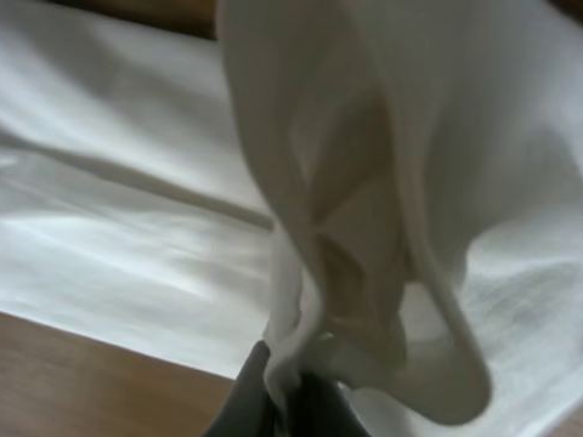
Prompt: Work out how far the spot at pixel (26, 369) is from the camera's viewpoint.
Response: Approximately 21.5 centimetres.

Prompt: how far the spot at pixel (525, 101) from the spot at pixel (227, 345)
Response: Approximately 15.1 centimetres.

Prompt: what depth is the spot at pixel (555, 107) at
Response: Approximately 11.6 centimetres.

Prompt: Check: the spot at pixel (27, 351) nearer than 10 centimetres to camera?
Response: No.

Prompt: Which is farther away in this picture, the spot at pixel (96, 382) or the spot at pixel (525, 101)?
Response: The spot at pixel (96, 382).

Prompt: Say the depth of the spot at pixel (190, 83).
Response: Approximately 13.3 centimetres.

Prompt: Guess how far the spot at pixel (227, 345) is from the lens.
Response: Approximately 18.2 centimetres.

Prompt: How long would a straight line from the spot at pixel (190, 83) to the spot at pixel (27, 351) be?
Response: Approximately 17.7 centimetres.

